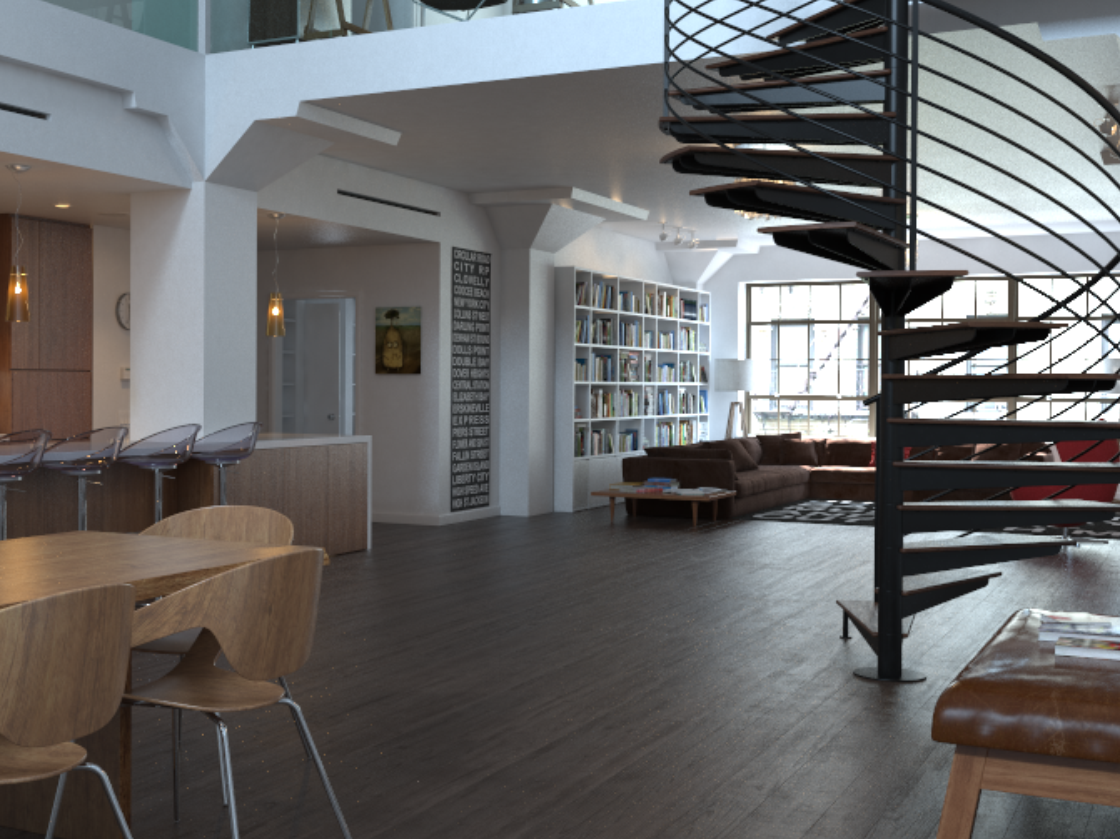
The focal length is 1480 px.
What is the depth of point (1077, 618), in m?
4.955
